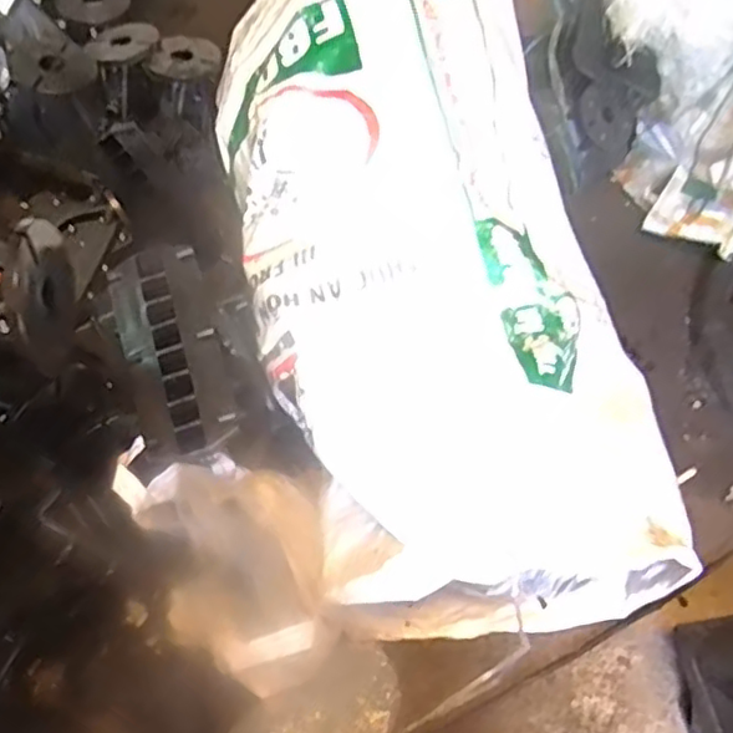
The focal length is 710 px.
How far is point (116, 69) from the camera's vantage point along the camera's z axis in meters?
1.149

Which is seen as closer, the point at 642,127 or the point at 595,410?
the point at 595,410

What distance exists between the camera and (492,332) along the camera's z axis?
751mm

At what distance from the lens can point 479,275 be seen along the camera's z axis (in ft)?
2.562

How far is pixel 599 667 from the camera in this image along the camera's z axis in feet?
2.709

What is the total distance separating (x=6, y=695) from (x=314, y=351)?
472 millimetres

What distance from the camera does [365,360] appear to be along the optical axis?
746mm

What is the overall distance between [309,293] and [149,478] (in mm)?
261

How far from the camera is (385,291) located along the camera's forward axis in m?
0.780

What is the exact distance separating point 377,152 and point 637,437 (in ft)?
1.347

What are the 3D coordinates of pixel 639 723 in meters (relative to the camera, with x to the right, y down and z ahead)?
(0.312, 0.414, 0.791)

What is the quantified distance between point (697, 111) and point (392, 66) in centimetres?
55.5

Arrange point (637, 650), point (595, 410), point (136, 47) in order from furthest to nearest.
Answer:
point (136, 47) > point (637, 650) > point (595, 410)

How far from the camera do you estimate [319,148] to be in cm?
87.1

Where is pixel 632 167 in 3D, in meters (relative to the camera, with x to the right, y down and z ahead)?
(0.421, -0.303, 1.278)

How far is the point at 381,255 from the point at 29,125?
2.088 ft

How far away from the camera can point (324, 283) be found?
794mm

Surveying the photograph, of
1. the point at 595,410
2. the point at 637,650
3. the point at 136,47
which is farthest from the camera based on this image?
the point at 136,47

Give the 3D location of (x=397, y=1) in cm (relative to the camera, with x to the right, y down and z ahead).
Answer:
(2.8, -39.6, 89.7)

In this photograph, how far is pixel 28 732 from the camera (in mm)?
666

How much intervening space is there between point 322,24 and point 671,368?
666 mm

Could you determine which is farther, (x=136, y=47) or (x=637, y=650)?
(x=136, y=47)
